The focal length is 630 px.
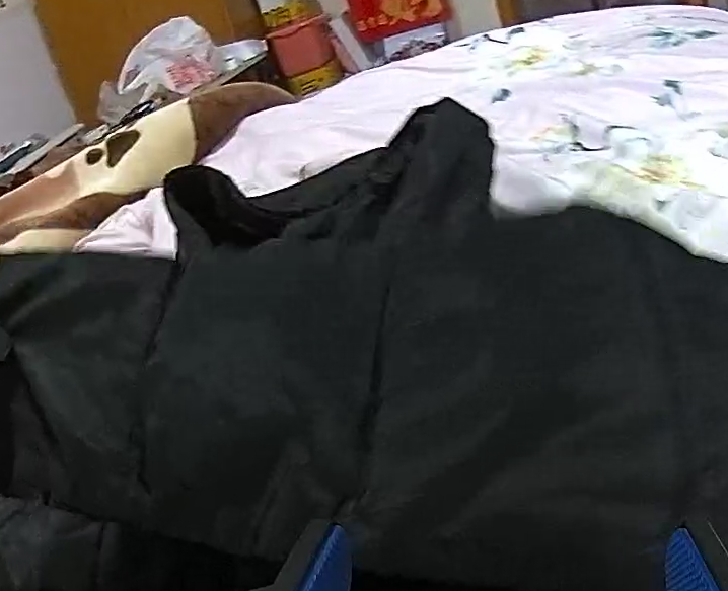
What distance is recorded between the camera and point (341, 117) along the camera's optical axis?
939 mm

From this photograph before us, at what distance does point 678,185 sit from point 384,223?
21.2cm

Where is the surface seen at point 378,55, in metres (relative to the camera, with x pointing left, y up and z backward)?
(-0.023, 0.993, -2.466)

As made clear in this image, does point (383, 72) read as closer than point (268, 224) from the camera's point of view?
No

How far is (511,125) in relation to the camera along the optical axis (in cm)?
66.3

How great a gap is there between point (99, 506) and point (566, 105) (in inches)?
23.57

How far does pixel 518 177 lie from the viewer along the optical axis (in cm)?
52.4

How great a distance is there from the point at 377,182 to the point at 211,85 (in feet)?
5.278

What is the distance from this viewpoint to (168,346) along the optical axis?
241mm

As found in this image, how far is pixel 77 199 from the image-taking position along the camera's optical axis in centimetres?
97.0

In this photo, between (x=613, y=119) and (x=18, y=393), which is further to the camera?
(x=613, y=119)

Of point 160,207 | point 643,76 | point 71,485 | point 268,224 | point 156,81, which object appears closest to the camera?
point 71,485

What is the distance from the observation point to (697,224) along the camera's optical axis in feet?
1.159

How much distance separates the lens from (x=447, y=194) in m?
0.384

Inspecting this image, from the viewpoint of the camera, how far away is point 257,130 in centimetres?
106.6

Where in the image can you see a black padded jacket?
[407, 344]

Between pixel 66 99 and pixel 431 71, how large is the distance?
2.003 metres

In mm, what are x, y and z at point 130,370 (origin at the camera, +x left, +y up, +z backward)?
(98, -28, -246)
